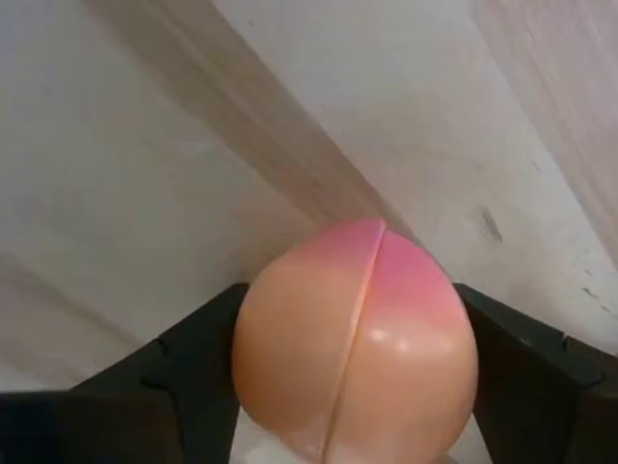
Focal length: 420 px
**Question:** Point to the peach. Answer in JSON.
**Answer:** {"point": [357, 342]}

